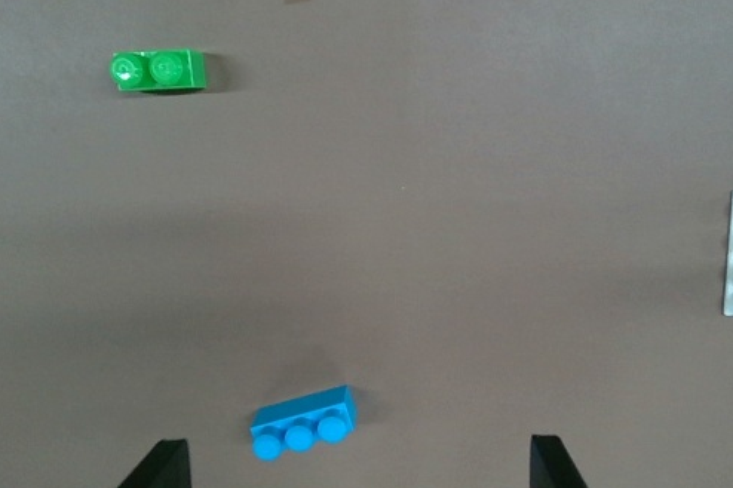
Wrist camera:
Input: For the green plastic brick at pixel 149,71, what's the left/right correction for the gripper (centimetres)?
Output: left by 19.5 cm
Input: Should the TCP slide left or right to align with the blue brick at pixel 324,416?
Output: left
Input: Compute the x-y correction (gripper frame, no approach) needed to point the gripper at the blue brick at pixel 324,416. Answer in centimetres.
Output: left by 6.2 cm; down by 14.8 cm
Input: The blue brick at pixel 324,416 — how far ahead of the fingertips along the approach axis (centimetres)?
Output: 37.1 cm
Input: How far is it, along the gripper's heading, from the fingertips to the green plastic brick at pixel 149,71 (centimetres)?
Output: 32.0 cm
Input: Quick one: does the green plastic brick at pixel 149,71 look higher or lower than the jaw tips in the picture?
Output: higher
